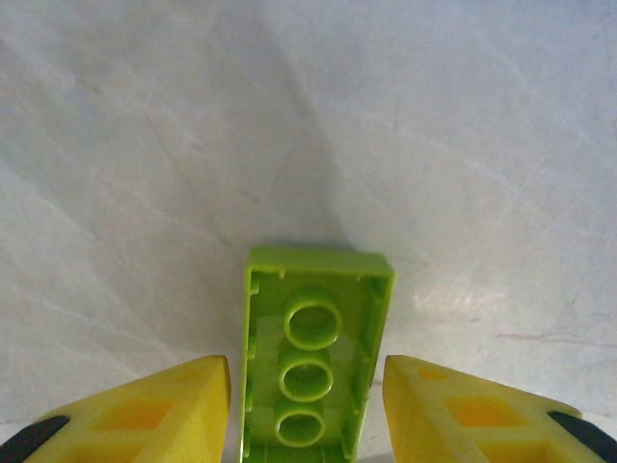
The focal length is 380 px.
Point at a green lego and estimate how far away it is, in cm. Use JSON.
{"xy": [315, 303], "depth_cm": 8.3}
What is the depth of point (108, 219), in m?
0.086
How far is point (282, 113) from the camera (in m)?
0.079
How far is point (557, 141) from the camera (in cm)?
8.5
